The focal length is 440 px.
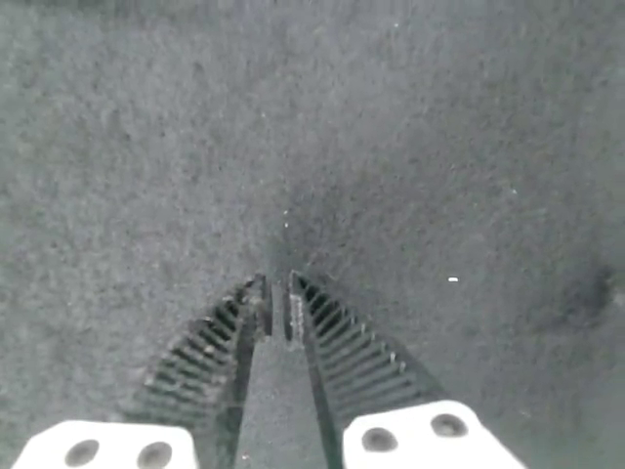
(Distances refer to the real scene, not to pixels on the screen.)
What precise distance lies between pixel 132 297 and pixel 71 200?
31 millimetres

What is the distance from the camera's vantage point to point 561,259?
0.431 feet

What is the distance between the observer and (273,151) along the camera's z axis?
0.119 meters

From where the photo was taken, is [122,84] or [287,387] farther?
[287,387]

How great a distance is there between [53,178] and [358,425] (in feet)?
0.323

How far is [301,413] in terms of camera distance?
0.457 feet

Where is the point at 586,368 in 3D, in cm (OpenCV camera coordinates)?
(8.9, 4.5, 14.1)

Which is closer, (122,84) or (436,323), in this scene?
(122,84)

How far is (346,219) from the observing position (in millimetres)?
125

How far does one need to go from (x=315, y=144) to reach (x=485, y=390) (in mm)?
94

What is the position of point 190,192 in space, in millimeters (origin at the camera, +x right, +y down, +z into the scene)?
(-32, -9, 120)

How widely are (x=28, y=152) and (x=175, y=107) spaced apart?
0.131ft

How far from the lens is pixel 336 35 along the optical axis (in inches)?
4.43

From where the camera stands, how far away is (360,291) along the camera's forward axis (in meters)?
0.130

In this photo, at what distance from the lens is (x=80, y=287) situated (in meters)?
0.125

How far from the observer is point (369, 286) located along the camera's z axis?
0.130 m

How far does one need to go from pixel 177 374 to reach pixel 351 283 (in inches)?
2.25

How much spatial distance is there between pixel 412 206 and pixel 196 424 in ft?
0.257

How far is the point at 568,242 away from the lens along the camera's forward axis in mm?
130

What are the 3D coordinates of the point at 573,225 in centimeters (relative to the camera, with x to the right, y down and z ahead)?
(7.7, -0.1, 12.9)
